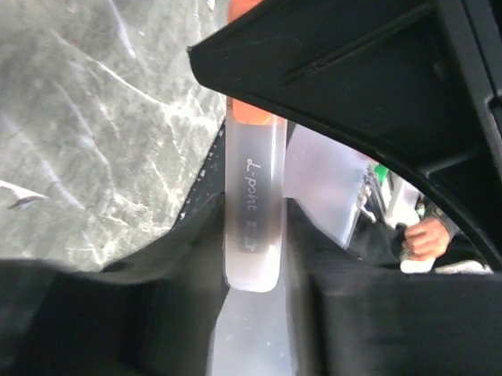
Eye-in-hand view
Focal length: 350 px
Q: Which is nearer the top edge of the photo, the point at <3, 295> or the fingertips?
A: The fingertips are nearer the top of the photo than the point at <3, 295>.
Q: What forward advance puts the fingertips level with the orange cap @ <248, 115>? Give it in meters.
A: Around 0.007 meters forward.
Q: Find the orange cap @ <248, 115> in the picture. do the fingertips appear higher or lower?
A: In the picture, the fingertips appear lower than the orange cap @ <248, 115>.
